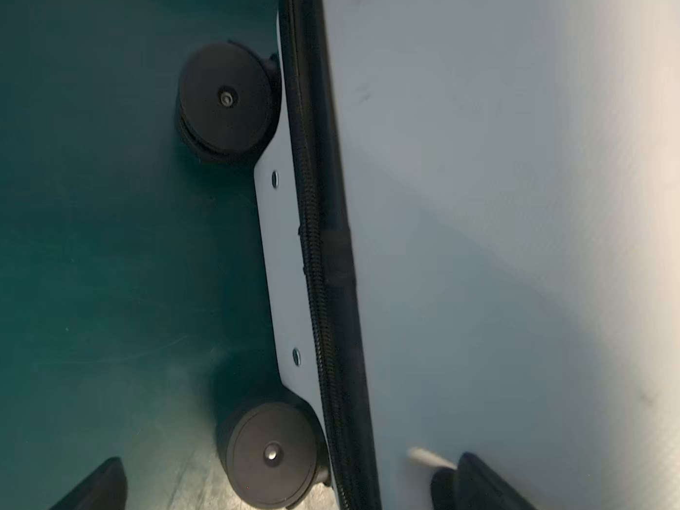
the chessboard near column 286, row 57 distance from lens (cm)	Not visible
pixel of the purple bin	Not in view
